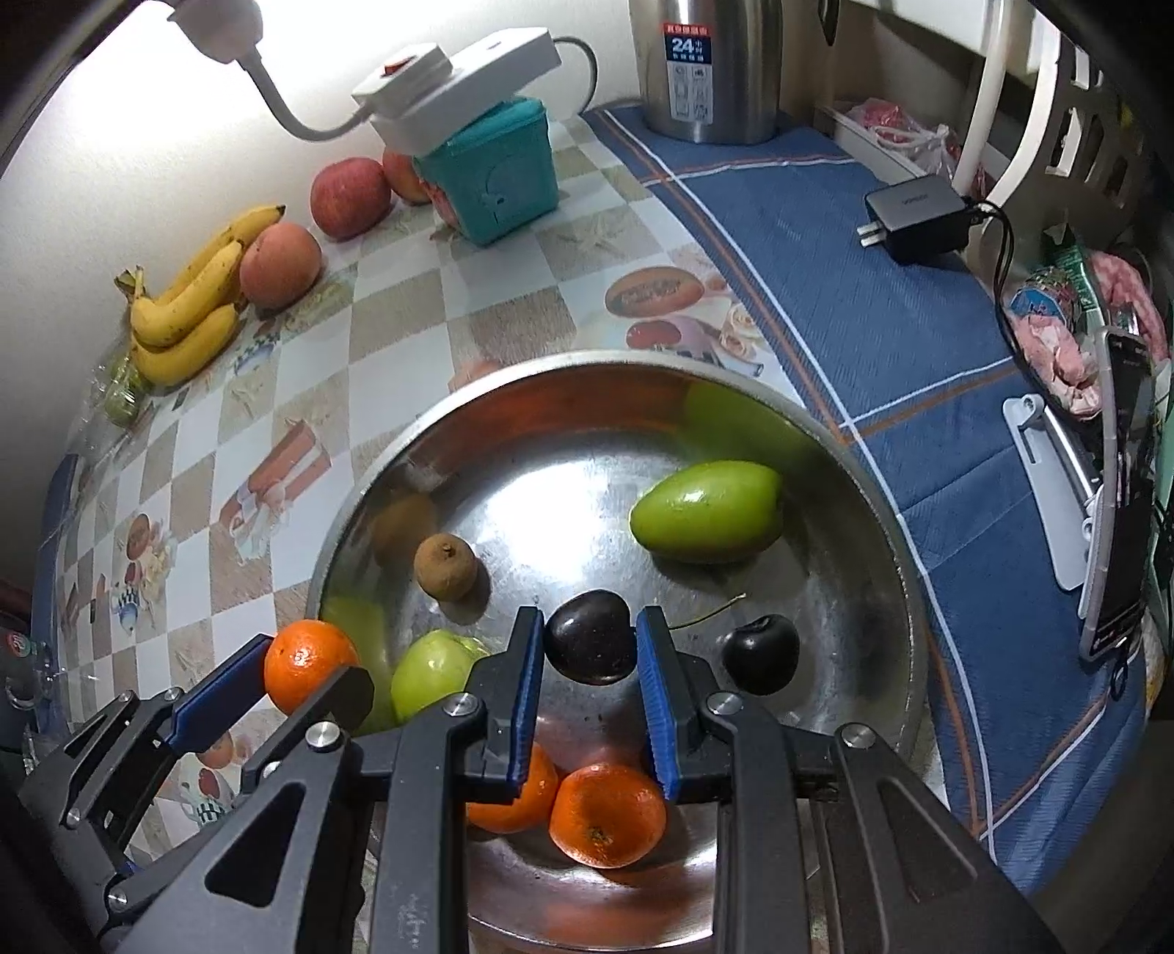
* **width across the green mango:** 36 mm
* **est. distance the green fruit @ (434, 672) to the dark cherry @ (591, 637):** 61 mm
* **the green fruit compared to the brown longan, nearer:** the green fruit
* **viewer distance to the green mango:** 146 mm
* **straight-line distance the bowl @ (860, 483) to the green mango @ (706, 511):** 59 mm
